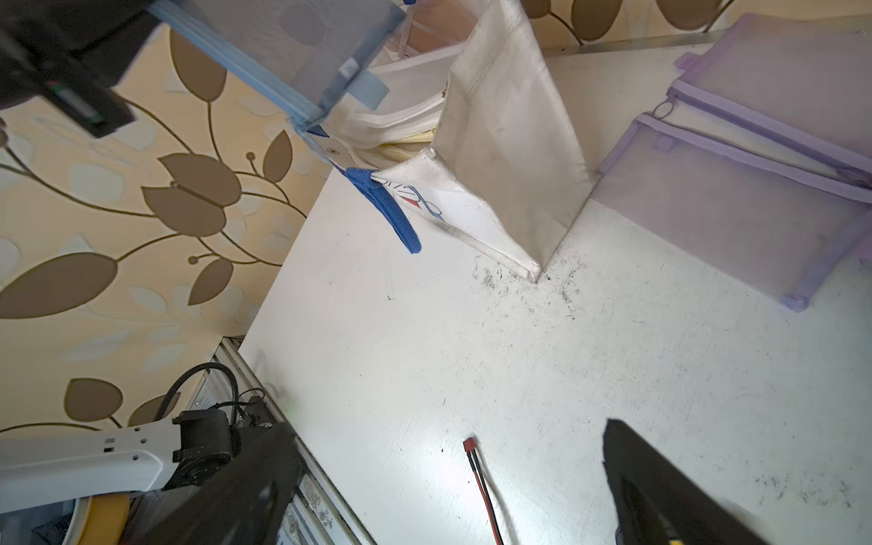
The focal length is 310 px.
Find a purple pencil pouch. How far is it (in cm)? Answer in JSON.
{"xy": [764, 218], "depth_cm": 29.4}
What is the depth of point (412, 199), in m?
0.322
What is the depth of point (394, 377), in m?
0.451
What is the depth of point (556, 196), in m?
0.365
